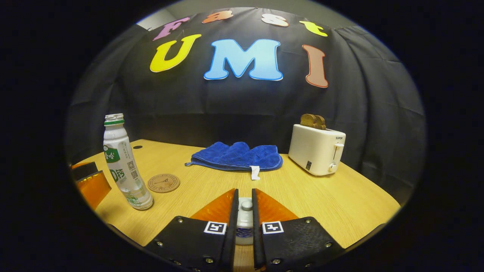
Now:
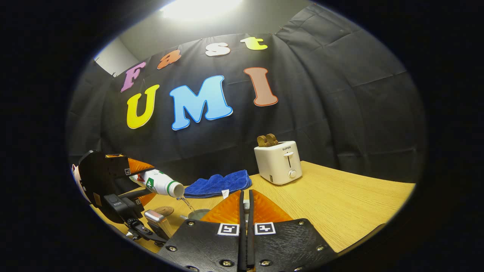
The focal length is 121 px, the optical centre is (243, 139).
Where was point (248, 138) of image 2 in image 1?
[288, 112]
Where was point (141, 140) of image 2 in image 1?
[161, 85]
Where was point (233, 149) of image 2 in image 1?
[269, 118]
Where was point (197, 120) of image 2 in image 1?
[238, 75]
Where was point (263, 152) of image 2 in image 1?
[311, 133]
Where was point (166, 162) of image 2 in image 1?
[183, 114]
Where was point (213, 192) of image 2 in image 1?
[238, 166]
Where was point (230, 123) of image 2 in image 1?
[274, 90]
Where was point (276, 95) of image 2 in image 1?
[328, 80]
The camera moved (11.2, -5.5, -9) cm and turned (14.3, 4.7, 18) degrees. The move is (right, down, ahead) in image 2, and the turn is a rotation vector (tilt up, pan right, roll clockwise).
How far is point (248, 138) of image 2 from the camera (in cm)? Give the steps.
Match in image 1: (288, 112)
Lens distortion: too large to triangulate
Estimated depth ≈ 67.4 cm
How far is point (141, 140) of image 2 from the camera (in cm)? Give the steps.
Match in image 1: (161, 85)
Lens distortion: too large to triangulate
Estimated depth ≈ 59.4 cm
